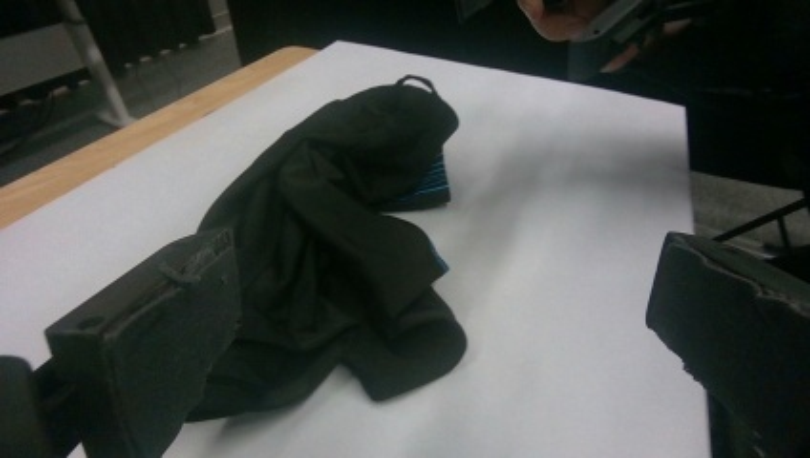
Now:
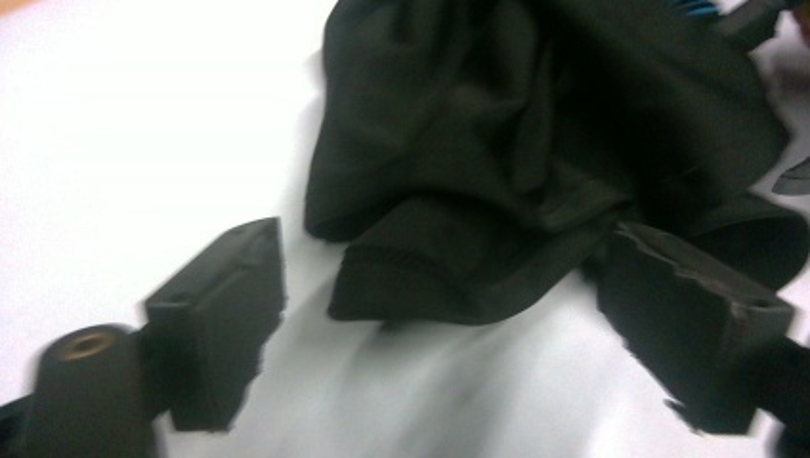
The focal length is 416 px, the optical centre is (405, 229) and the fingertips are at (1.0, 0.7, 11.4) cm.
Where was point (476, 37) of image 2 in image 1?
[273, 243]
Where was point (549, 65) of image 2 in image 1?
[312, 254]
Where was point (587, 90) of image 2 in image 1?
[335, 264]
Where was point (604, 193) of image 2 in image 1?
[341, 321]
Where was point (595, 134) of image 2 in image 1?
[343, 286]
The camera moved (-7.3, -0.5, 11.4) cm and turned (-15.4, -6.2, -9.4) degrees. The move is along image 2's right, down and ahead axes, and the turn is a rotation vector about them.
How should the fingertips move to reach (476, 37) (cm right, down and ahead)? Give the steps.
In image 1: (273, 243)
Lens distortion: small
Without the rotation = (273, 243) rotated by (15.4, 6.2, 9.4) degrees = (326, 112)
Disparity in x = 326 − 476 = -150 px
Pixels from centre = 326 − 405 = -79 px
Depth = (focal length × move right − pixels from centre × move ahead) / disparity = (416 × (-7.3) − (-79) × 11.4) / (-150) = (-3036.8 − (-900.6)) / (-150) = -2136.2 / (-150) = 14.2 cm
Right of the camera = (x − centre x) × depth / focal length = (476 − 405) × 14.2 / 416 = 2.4 cm
Down from the camera = (y − centre y) × depth / focal length = (37 − 229) × 14.2 / 416 = -6.6 cm
From the fingertips = (right, down, depth) − fingertips = (2.4, -6.6, 14.2) − (1.0, 0.7, 11.4) = (1.4, -7.3, 2.8) cm
Would closing now pinch that exact spot? no
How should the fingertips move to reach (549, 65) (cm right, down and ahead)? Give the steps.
In image 1: (312, 254)
Lens distortion: small
Without the rotation = (312, 254) rotated by (15.4, 6.2, 9.4) degrees = (363, 130)
Disparity in x = 363 − 549 = -186 px
Pixels from centre = 363 − 405 = -42 px
Depth = (focal length × move right − pixels from centre × move ahead) / disparity = (416 × (-7.3) − (-42) × 11.4) / (-186) = (-3036.8 − (-478.8)) / (-186) = -2558 / (-186) = 13.8 cm
Right of the camera = (x − centre x) × depth / focal length = (549 − 405) × 13.8 / 416 = 4.8 cm
Down from the camera = (y − centre y) × depth / focal length = (65 − 229) × 13.8 / 416 = -5.4 cm
From the fingertips = (right, down, depth) − fingertips = (4.8, -5.4, 13.8) − (1.0, 0.7, 11.4) = (3.8, -6.1, 2.4) cm
Would closing now pinch that exact spot? no
